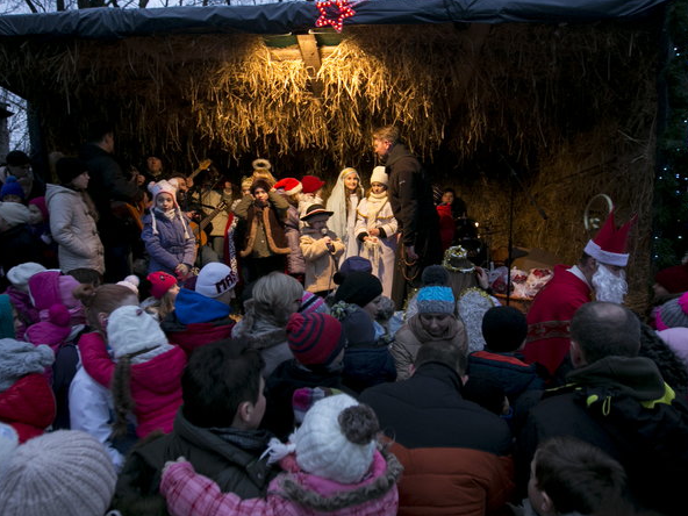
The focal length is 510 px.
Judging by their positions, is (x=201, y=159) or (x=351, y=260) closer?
(x=351, y=260)

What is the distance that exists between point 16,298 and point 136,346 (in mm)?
1773

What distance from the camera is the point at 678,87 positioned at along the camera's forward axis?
480cm

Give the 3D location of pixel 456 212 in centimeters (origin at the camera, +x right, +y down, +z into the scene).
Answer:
(191, -79, 866)

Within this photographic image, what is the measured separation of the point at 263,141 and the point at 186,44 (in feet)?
10.6

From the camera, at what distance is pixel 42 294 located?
3085 millimetres

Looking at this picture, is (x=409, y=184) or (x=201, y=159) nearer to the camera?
(x=409, y=184)

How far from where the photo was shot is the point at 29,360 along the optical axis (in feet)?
6.55

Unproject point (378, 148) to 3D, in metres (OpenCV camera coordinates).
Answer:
(0.43, -1.39, 6.37)

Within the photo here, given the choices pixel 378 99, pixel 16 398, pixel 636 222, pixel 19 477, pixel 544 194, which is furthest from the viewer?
pixel 544 194

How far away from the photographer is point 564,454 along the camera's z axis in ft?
4.83

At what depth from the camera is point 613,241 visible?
11.4 ft

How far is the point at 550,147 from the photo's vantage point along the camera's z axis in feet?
26.2

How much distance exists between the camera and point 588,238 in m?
7.01

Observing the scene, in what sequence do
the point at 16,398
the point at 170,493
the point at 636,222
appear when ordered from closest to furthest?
the point at 170,493, the point at 16,398, the point at 636,222

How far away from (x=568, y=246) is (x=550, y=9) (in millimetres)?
4018

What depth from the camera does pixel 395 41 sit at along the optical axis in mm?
5408

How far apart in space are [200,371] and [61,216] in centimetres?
374

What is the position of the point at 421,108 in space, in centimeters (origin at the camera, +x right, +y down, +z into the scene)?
(107, -207, 700)

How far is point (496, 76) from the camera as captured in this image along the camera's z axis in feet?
19.8

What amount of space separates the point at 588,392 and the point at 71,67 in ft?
18.4

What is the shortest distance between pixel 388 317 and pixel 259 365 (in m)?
2.13

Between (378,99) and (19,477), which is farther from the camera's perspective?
(378,99)
